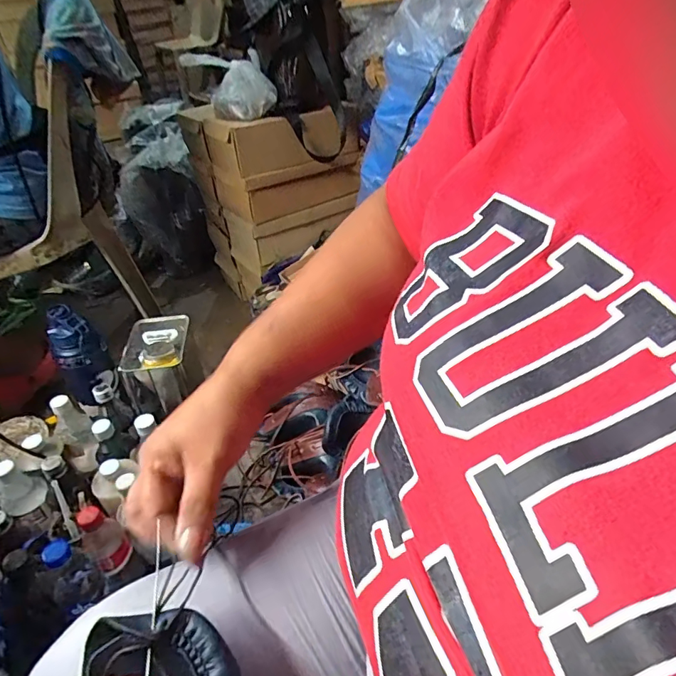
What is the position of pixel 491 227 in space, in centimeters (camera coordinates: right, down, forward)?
(6.4, -4.6, 19.4)

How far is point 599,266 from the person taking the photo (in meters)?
0.156

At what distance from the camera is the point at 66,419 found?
2.711 ft

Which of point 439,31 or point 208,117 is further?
point 208,117

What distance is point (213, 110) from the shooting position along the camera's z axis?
1063 mm

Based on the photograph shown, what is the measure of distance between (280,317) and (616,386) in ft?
0.768

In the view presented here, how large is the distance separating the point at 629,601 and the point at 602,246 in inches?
4.17

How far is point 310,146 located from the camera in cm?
104.8

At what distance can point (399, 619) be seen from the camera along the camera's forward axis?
7.85 inches

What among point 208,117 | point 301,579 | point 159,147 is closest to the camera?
point 301,579

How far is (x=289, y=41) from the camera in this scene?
3.256ft

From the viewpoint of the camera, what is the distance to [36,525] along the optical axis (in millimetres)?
735

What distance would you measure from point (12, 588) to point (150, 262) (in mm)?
1036

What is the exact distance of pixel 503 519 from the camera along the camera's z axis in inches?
5.71

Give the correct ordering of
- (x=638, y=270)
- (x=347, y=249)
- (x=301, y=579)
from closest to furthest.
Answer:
(x=638, y=270), (x=301, y=579), (x=347, y=249)

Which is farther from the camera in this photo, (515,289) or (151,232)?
(151,232)

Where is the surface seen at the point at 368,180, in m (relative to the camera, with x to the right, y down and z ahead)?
(0.055, -0.279, 0.822)

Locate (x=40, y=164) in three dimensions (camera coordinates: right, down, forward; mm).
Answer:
(-515, -301, 805)

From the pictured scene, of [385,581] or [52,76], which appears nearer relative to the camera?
[385,581]

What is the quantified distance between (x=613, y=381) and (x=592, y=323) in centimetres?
2.0

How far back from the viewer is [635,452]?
5.25 inches

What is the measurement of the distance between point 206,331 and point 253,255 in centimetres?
26.4

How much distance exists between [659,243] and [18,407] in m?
1.197
